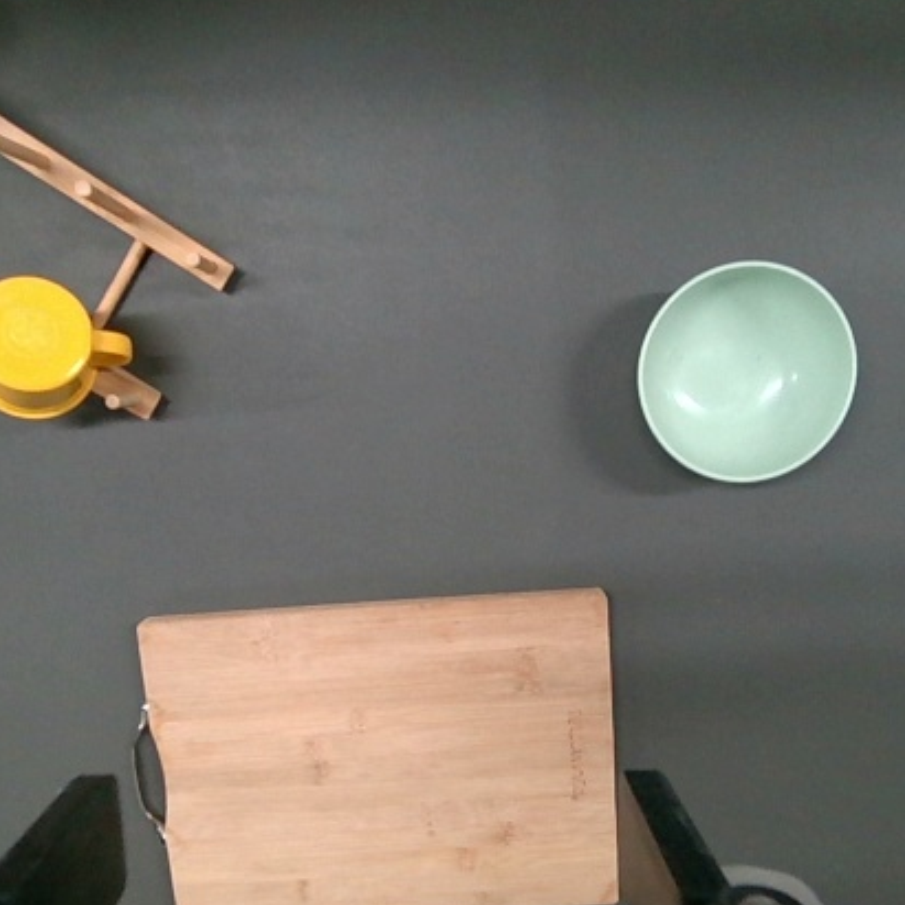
Q: Does the glossy plate @ column 745, row 373 measure wider than 7 cm across? Yes or no?
A: Yes.
Q: please estimate depth for the glossy plate @ column 745, row 373
I need it in cm.
A: 56.6
Q: The glossy plate @ column 745, row 373 from the wooden cutting board @ column 373, row 758, distance, in cm?
A: 37.1
Q: Please tell me the depth of the wooden cutting board @ column 373, row 758 as seen from the camera. I need it in cm.
A: 61.3
